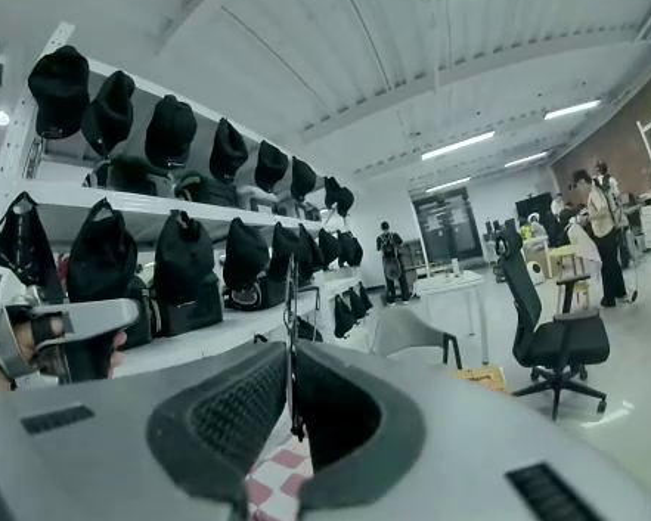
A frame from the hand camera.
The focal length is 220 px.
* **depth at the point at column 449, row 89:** 2.09 m
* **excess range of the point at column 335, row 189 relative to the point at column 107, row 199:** 1.21 m
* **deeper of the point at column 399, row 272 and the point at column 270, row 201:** the point at column 399, row 272
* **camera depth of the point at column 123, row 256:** 0.35 m
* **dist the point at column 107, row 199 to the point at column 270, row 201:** 0.91 m
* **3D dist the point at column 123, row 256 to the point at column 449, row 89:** 3.30 m
